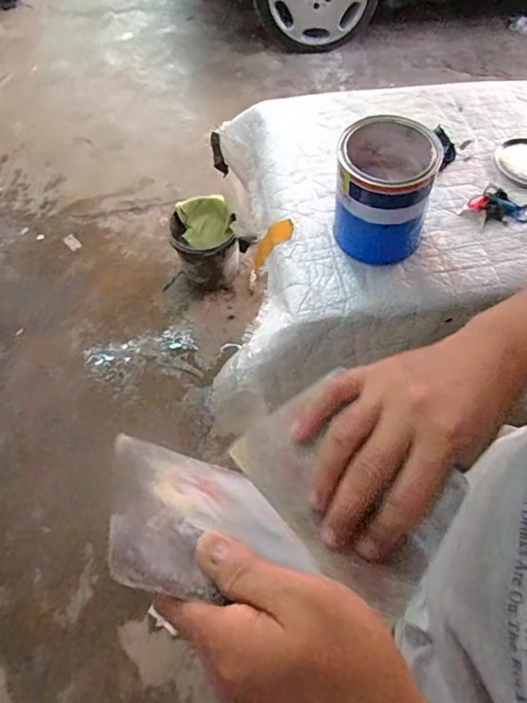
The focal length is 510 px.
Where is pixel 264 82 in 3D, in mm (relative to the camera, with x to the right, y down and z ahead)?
(2, -1347, 2384)

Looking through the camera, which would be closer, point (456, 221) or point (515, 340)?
point (515, 340)

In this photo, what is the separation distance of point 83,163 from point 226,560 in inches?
87.68

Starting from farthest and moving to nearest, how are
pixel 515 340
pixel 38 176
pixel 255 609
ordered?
pixel 38 176 > pixel 515 340 > pixel 255 609

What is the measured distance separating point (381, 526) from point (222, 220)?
152.0cm

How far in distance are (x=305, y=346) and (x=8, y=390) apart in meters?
1.102

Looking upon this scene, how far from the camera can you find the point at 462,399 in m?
0.311

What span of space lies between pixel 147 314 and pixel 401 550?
1.576 m

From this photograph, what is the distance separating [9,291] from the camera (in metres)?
1.798

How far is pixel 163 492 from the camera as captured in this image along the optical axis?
1.032 feet

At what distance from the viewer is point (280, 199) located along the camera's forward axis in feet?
3.208

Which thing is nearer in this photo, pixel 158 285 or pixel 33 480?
pixel 33 480

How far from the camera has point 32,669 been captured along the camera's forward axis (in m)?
1.389

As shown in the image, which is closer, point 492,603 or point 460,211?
point 492,603

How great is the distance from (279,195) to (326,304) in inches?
10.84

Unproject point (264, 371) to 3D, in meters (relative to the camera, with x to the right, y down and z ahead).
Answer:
(0.005, 0.027, 0.879)

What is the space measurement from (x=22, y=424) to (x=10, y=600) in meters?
0.428

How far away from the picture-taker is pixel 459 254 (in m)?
0.883

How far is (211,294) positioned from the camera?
1.702 meters

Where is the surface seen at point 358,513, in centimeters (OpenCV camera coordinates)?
(5.7, 9.1, 31.3)

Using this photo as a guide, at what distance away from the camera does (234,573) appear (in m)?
0.277

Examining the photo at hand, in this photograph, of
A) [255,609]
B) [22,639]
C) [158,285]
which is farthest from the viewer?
[158,285]

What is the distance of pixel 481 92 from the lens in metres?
1.111
